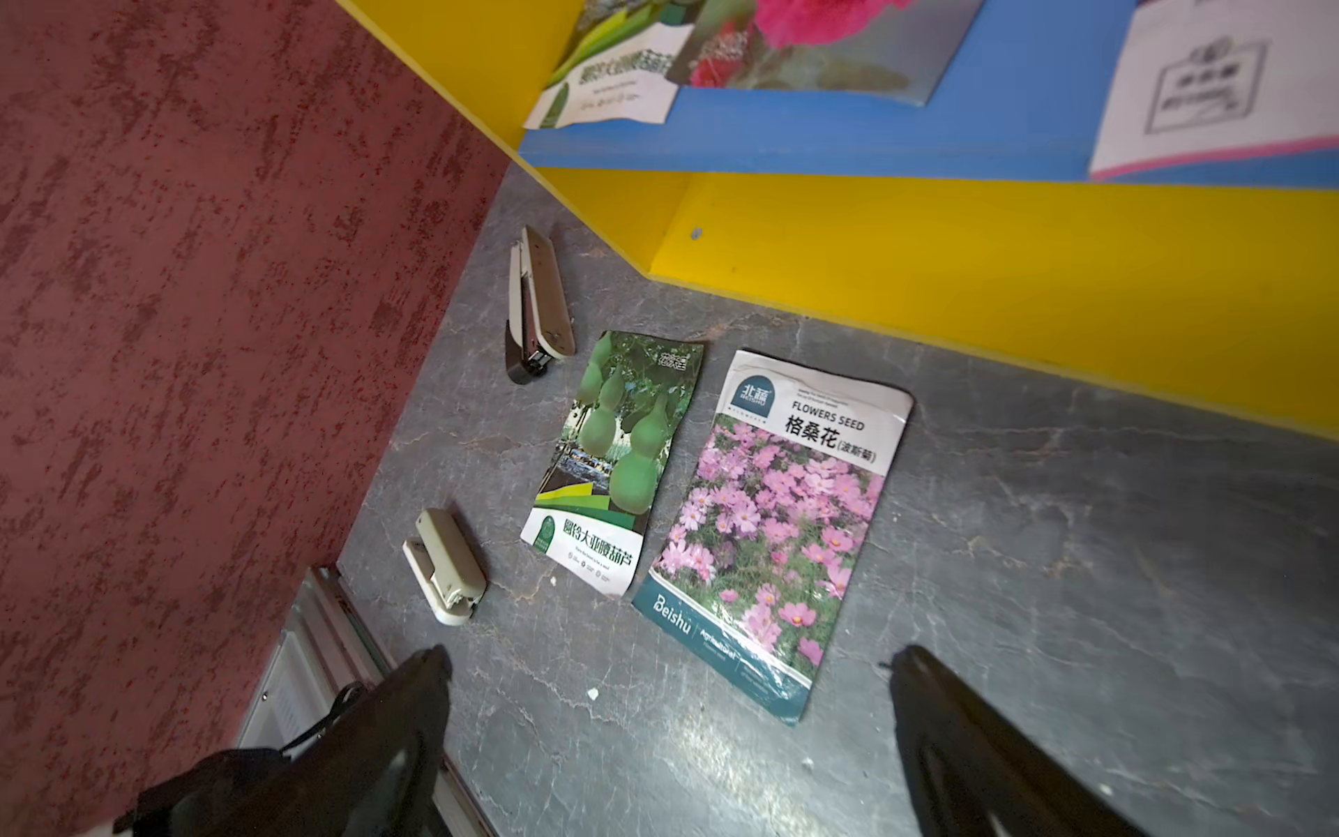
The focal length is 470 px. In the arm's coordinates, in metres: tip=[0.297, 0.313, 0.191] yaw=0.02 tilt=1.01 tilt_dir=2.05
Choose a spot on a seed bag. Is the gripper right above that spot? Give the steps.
Seed bag: at (741, 591)
Spot straight below the gripper: (873, 646)
Gap right in the picture: about -0.065 m
Gap up in the picture: about 0.025 m
Picture right, in the arm's axes = (cos(yaw), sin(yaw)) = (cos(0.02), sin(0.02)) = (1.000, 0.020)
Picture up, in the arm's axes = (-sin(yaw), cos(yaw)) = (-0.020, 1.000)
Move = gap right * picture right + gap up * picture up = -0.065 * (1.000, 0.020) + 0.025 * (-0.020, 1.000) = (-0.066, 0.024) m
Target = tip + move = (0.297, 0.313) + (-0.066, 0.024) = (0.231, 0.337) m
Length of the move = sqrt((-0.066)^2 + 0.024^2) = 0.070 m
Lined up (within 0.02 m)? 0.070 >= 0.02, so no
